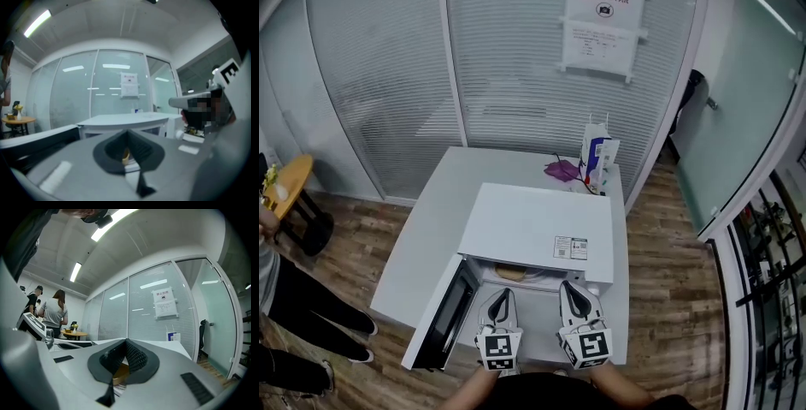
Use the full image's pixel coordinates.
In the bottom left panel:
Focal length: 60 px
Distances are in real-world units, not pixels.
Q1. Calculate the distance from the spot at pixel column 93, row 292 to the spot at pixel column 71, row 312.
A1. 1.78 m.

Q2. Could you tell me how far apart the spot at pixel column 92, row 267 and the spot at pixel column 133, row 337 really are?
A2. 3.19 m.

Q3. How big is the depth gap between the spot at pixel column 98, row 282 and the spot at pixel column 167, row 298?
A3. 1.92 m.

